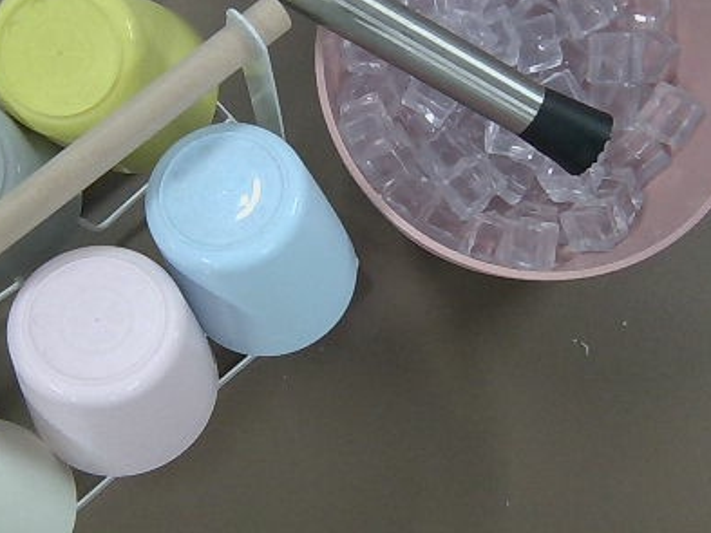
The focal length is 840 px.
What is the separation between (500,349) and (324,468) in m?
0.111

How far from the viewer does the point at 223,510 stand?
1.382ft

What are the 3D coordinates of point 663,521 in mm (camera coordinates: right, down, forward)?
(159, 132, 429)

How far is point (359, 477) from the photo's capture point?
0.427 m

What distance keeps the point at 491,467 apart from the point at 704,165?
18.2 cm

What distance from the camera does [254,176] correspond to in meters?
0.289

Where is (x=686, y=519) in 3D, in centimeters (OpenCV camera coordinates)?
(17.2, 13.2, 43.0)

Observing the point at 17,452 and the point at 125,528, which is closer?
the point at 17,452

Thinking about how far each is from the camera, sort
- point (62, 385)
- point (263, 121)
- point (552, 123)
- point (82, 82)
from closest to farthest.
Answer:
point (62, 385) → point (82, 82) → point (263, 121) → point (552, 123)

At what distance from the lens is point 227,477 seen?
16.72 inches

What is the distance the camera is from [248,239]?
0.284 metres

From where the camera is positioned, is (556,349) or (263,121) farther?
(556,349)

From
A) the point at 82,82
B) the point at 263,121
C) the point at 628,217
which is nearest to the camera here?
the point at 82,82

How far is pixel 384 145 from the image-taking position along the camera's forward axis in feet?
1.309

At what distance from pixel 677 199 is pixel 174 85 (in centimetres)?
23.7

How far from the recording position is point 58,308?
0.914 ft

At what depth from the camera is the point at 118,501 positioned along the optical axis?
42.0 centimetres

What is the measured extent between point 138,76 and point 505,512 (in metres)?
0.277

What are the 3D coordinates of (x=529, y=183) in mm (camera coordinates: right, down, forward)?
(86, -41, 413)

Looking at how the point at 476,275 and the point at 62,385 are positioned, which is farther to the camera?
the point at 476,275

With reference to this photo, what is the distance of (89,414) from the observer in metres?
0.279

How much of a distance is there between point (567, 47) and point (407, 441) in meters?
0.214

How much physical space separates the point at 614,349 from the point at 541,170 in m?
0.108
